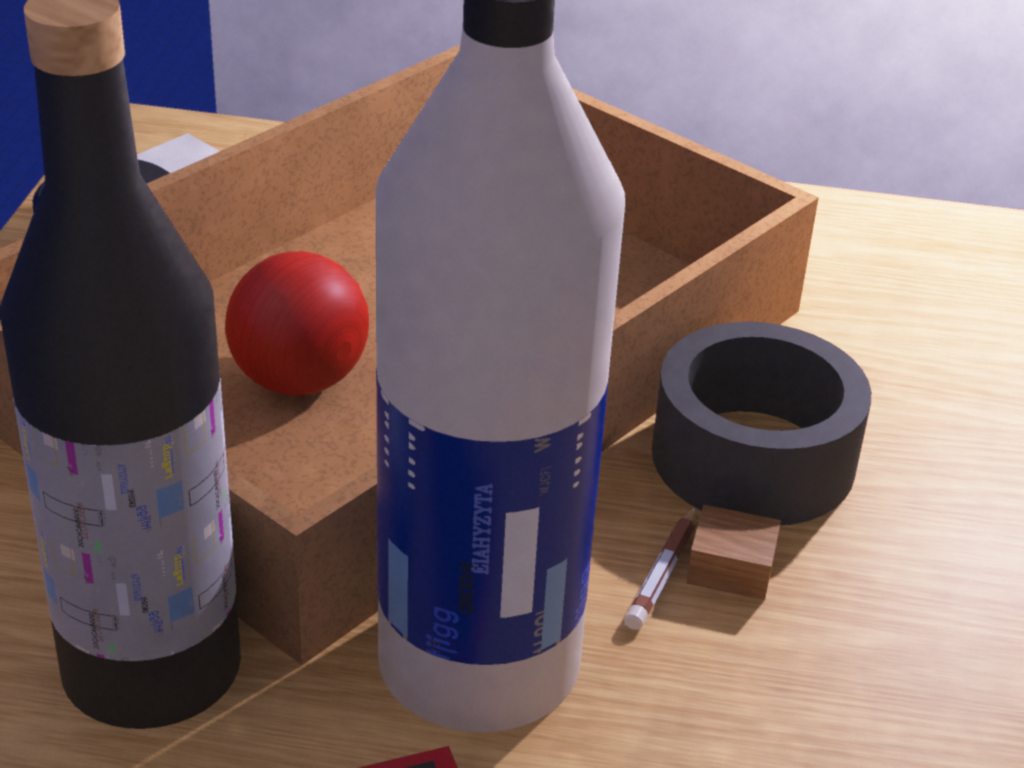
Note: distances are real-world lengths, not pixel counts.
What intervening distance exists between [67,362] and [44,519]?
0.09m

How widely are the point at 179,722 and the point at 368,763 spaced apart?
81 mm

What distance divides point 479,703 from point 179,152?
1.649 feet

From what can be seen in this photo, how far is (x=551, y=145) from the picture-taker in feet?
1.84

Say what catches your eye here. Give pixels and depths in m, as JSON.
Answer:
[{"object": "bottle", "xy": [492, 378], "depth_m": 0.592}, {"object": "pencil", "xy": [660, 572], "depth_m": 0.771}]

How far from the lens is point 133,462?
0.61 m

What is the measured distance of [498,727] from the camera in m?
0.70

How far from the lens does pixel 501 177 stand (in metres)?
0.56

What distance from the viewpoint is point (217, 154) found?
0.92 m

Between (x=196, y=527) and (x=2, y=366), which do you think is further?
(x=2, y=366)

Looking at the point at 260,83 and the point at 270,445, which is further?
the point at 260,83

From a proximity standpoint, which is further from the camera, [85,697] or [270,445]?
[270,445]

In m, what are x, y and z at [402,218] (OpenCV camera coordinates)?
(-0.037, -0.056, 0.574)

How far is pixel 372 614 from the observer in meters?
0.75

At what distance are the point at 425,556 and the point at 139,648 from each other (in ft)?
0.40

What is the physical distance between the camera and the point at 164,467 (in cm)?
62.0

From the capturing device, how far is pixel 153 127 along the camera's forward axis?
43.21 inches

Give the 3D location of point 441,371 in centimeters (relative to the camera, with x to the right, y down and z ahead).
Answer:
(-2.5, -0.4, 59.5)
